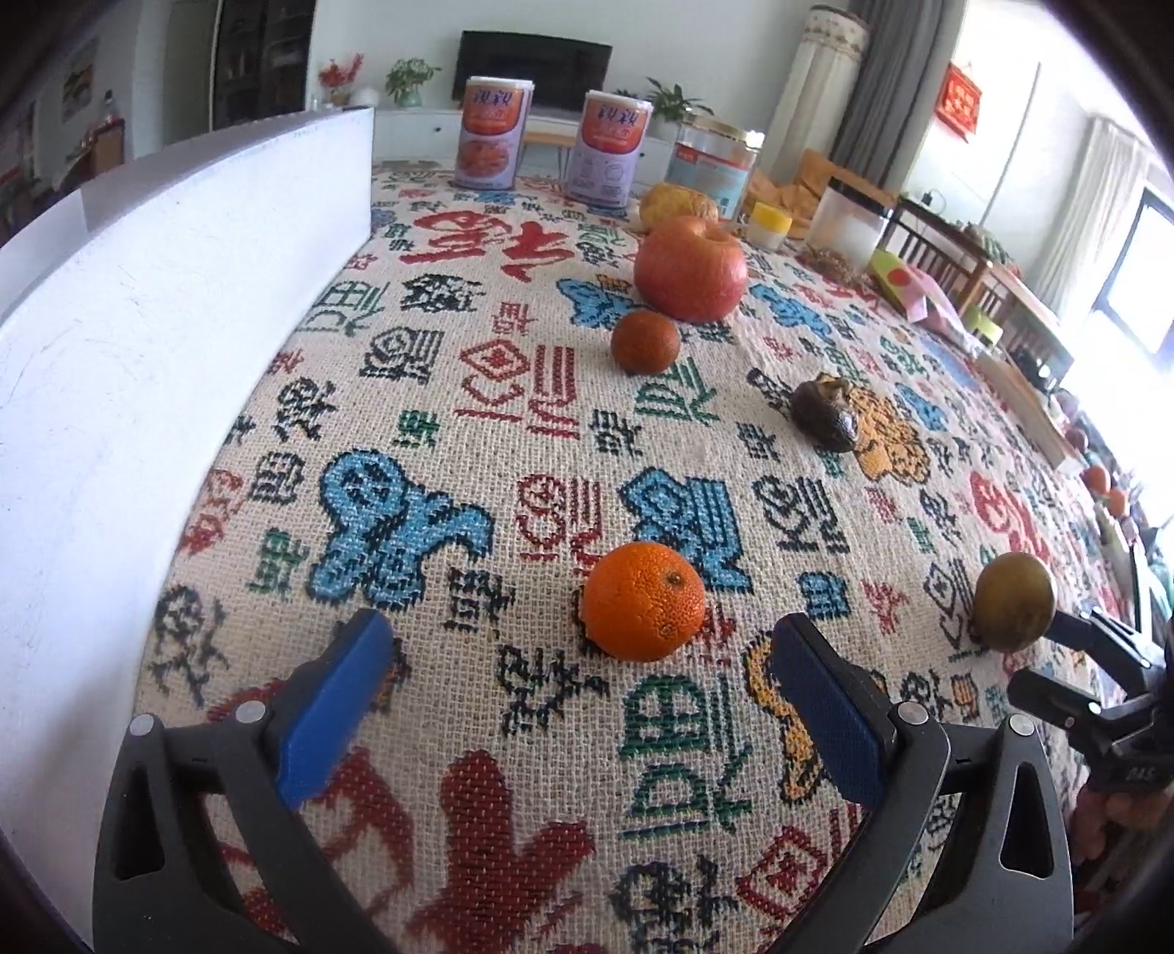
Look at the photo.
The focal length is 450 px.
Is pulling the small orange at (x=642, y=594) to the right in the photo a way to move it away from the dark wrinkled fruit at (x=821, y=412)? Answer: no
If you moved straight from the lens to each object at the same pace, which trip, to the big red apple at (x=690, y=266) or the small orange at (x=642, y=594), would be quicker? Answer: the small orange
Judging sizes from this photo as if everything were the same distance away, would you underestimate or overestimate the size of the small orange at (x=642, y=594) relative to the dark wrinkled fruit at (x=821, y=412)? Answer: overestimate
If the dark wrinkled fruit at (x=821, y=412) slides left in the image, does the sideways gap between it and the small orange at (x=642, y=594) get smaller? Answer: yes
